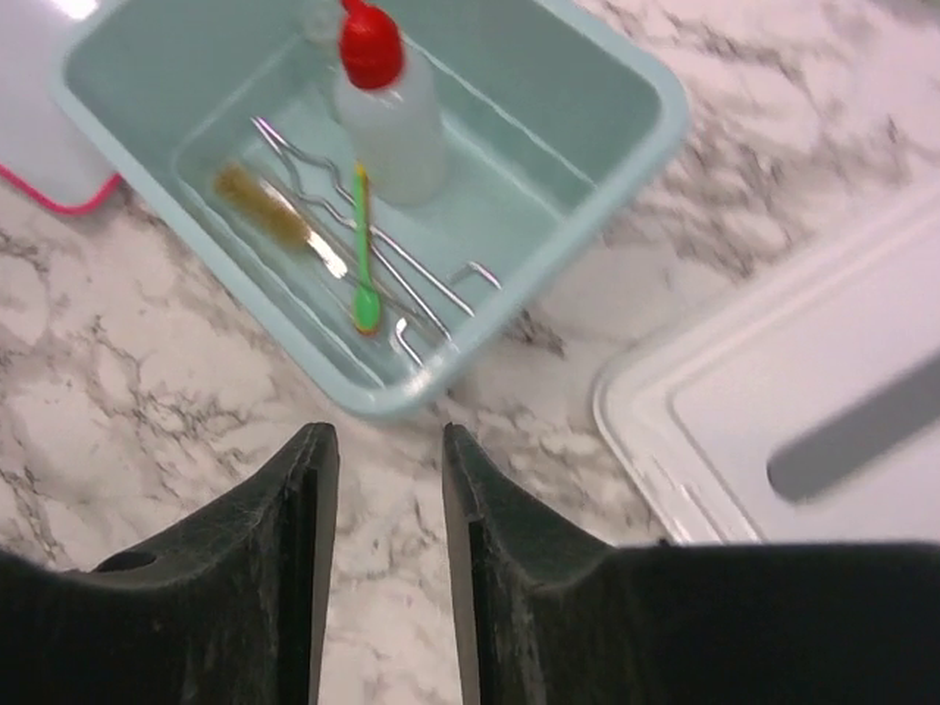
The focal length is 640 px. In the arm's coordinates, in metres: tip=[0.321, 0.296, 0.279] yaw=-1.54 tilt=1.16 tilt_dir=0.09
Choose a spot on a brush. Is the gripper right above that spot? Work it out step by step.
Brush: at (275, 221)
Going straight down, the gripper lands at: (470, 500)
Gap right in the picture ≈ -0.130 m
Gap up in the picture ≈ 0.196 m
Picture right, in the arm's axes = (cos(yaw), sin(yaw)) = (cos(-1.54), sin(-1.54)) = (0.031, -1.000)
Picture up, in the arm's axes = (-sin(yaw), cos(yaw)) = (1.000, 0.031)
Move = gap right × picture right + gap up × picture up = -0.130 × (0.031, -1.000) + 0.196 × (1.000, 0.031) = (0.192, 0.136) m
New position = tip + move = (0.321, 0.296) + (0.192, 0.136) = (0.513, 0.432) m
Distance to move = √(0.192² + 0.136²) = 0.235 m
Lined up (within 0.02 m)? 0.235 ≥ 0.02, so no
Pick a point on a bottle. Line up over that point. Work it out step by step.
Bottle: at (387, 110)
Going straight down, the gripper lands at: (470, 500)
Gap right in the picture ≈ -0.031 m
Gap up in the picture ≈ 0.205 m
Picture right, in the arm's axes = (cos(yaw), sin(yaw)) = (cos(-1.54), sin(-1.54)) = (0.031, -1.000)
Picture up, in the arm's axes = (-sin(yaw), cos(yaw)) = (1.000, 0.031)
Move = gap right × picture right + gap up × picture up = -0.031 × (0.031, -1.000) + 0.205 × (1.000, 0.031) = (0.204, 0.037) m
New position = tip + move = (0.321, 0.296) + (0.204, 0.037) = (0.525, 0.333) m
Distance to move = √(0.204² + 0.037²) = 0.207 m
Lined up before the move (within 0.02 m)? 0.207 ≥ 0.02, so no
